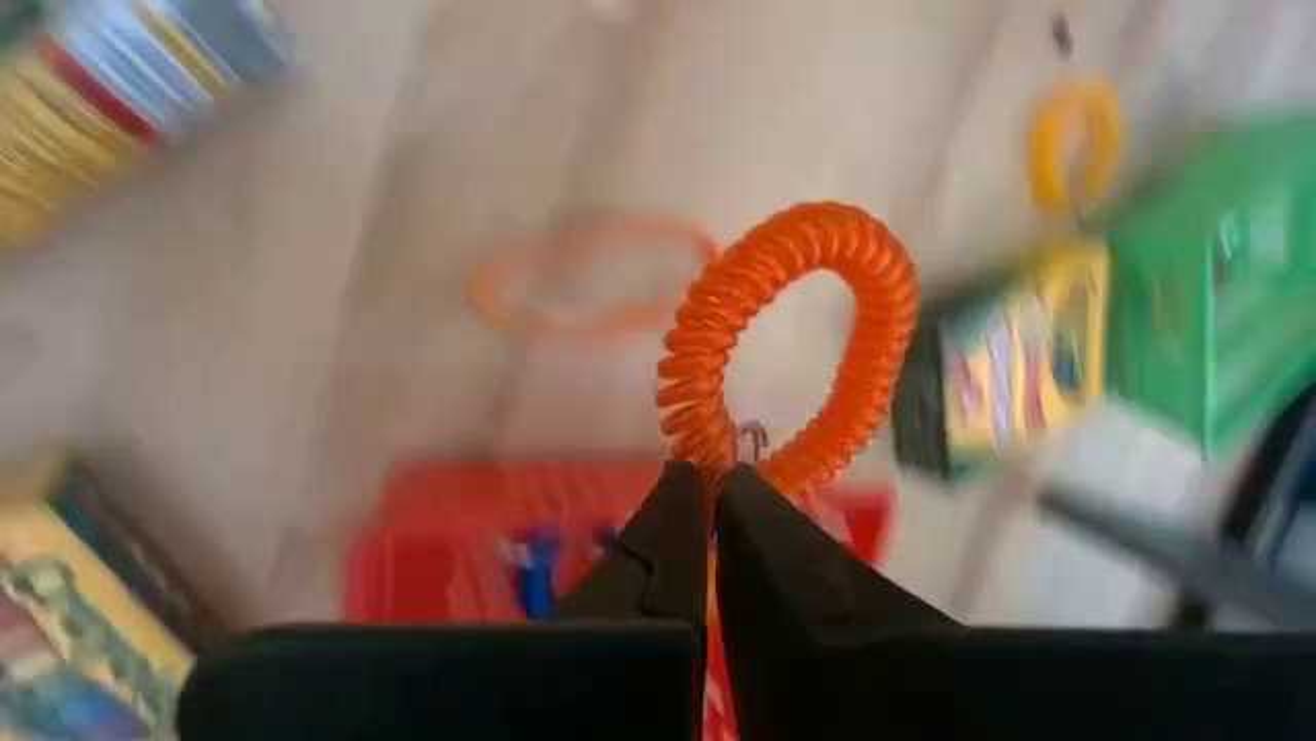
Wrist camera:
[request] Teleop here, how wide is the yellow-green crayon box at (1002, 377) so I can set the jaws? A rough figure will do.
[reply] 10 centimeters
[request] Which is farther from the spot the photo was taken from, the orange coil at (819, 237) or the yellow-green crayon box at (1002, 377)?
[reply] the yellow-green crayon box
